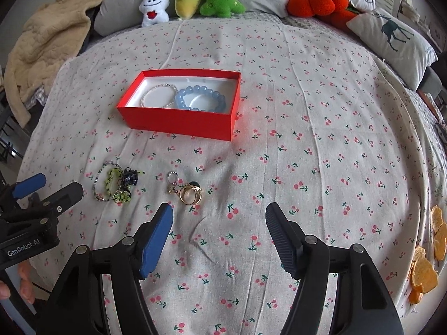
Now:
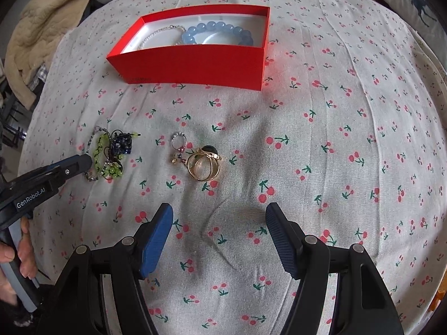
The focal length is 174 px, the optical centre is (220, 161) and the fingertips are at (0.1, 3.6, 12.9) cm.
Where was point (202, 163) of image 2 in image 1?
[189, 192]
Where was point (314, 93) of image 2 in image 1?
[270, 141]
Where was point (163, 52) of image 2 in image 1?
[161, 112]
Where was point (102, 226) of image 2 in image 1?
[113, 238]
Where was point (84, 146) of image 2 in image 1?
[91, 174]
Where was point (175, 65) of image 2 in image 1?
[170, 121]
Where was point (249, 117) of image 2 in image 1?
[221, 161]
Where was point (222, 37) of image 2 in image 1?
[204, 99]
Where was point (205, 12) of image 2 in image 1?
[192, 75]
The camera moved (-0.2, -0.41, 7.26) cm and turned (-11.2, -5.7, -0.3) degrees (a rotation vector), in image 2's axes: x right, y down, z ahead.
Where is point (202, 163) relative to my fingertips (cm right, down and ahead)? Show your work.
Match in image 1: (189, 192)
Lens distortion: small
Corrected for the turn = (189, 192) rotated by (11.2, 5.7, 0.3) degrees = (207, 157)
Parallax in y = 157 - 163 = -6 px, too small to triangulate
Depth by eye ≈ 14.8 cm
Right of the camera = (x - centre x) * depth / focal length = (202 - 220) * 14.8 / 174 = -1.5 cm
Down from the camera = (y - centre y) * depth / focal length = (163 - 161) * 14.8 / 174 = 0.2 cm
From the fingertips = (right, down, depth) - fingertips = (-1.5, 0.2, 14.8) - (0.1, 3.6, 12.9) = (-1.6, -3.4, 1.9) cm
Would the fingertips close on that exact spot? no
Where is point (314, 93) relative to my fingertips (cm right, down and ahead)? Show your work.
Match in image 1: (270, 141)
Lens distortion: too large to triangulate
Depth by eye ≈ 14.8 cm
Right of the camera ≈ 9.5 cm
Down from the camera ≈ -6.8 cm
From the fingertips = (right, down, depth) - fingertips = (9.5, -6.8, 14.8) - (0.1, 3.6, 12.9) = (9.4, -10.4, 1.9) cm
Would the fingertips close on that exact spot? no
